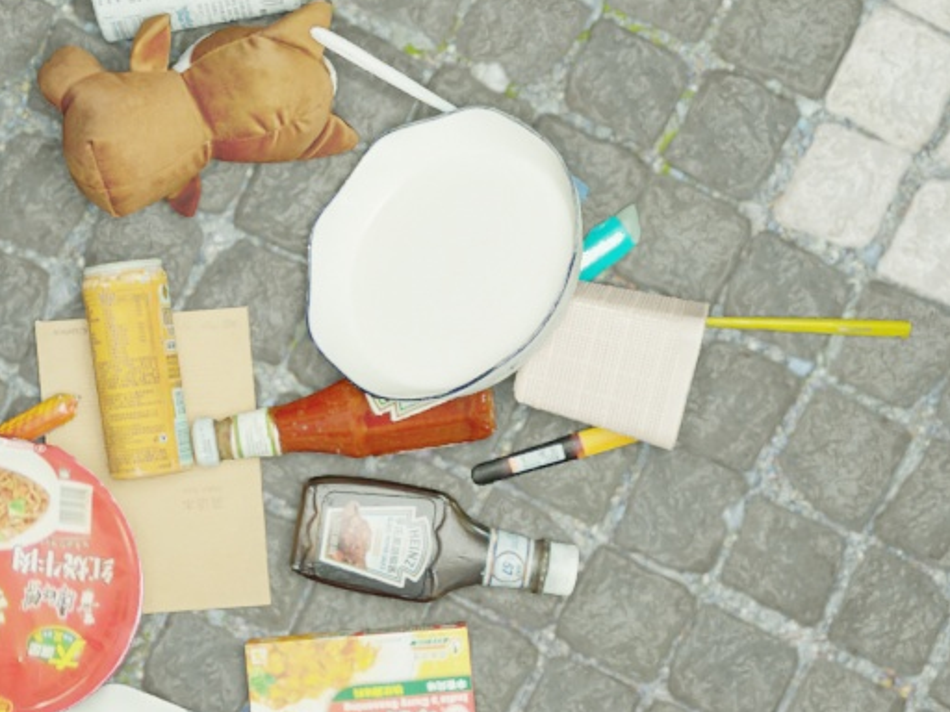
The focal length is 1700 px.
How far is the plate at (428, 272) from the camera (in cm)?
112.0
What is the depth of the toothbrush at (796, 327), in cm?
117.6
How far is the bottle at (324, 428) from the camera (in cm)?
116.4
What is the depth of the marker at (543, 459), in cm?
118.5
